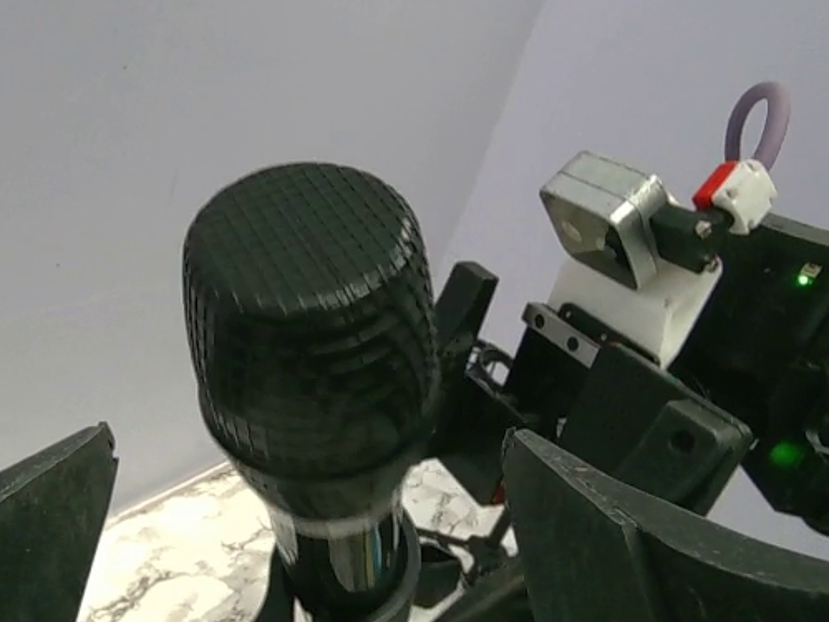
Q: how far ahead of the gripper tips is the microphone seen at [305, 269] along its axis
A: ~1.0 centimetres
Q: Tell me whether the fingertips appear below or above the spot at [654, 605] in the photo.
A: above
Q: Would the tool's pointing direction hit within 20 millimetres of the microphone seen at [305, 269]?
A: no
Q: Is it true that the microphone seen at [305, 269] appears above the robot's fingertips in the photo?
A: yes
